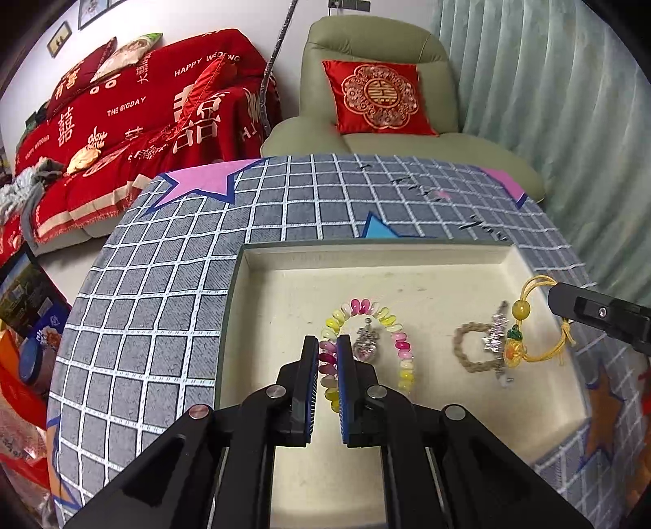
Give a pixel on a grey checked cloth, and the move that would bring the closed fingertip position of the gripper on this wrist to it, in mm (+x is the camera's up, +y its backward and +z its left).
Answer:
(162, 305), offset (9, -70, 158)

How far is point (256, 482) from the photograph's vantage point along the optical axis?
43mm

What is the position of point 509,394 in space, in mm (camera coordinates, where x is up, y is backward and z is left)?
(-97, -153, -152)

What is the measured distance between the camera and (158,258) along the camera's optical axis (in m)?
0.24

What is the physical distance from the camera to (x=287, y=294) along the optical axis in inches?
8.36

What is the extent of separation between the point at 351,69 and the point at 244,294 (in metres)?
1.01

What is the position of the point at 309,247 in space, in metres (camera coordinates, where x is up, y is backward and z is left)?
(0.027, -0.214, 0.016)

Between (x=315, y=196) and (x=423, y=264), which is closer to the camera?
(x=423, y=264)

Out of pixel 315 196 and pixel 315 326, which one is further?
pixel 315 196

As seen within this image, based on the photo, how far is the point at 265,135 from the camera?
0.72 meters

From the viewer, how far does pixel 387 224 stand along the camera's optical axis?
0.933ft

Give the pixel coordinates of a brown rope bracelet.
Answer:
(458, 350)

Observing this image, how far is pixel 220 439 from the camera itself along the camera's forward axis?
6.4 centimetres

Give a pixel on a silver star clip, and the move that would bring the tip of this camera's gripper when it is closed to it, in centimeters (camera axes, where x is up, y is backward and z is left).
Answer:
[494,337], offset (-1.6, -4.6, -14.2)

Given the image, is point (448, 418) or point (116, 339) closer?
point (448, 418)

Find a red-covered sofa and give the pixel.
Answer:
(121, 121)

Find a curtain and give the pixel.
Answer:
[549,101]

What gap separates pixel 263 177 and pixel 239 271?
0.706 feet

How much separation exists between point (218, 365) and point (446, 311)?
0.618 feet

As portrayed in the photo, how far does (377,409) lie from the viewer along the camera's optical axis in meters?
0.07

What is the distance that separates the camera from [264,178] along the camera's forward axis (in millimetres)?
348

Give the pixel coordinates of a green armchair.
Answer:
(378,44)

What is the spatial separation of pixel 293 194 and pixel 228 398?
10.24 inches
